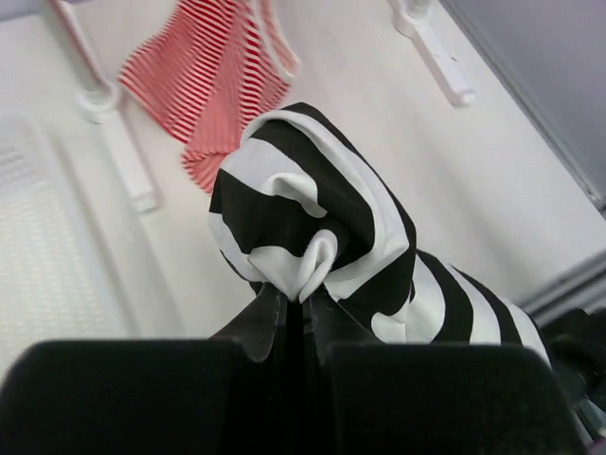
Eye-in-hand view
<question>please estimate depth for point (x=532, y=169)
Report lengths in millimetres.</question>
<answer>559 millimetres</answer>
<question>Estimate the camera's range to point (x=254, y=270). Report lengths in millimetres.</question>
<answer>134 millimetres</answer>
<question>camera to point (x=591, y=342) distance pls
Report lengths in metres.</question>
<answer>0.342 metres</answer>
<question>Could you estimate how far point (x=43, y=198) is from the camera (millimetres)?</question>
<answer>472 millimetres</answer>
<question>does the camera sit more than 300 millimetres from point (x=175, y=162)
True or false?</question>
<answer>True</answer>
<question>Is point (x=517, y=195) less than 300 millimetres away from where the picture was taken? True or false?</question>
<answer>False</answer>
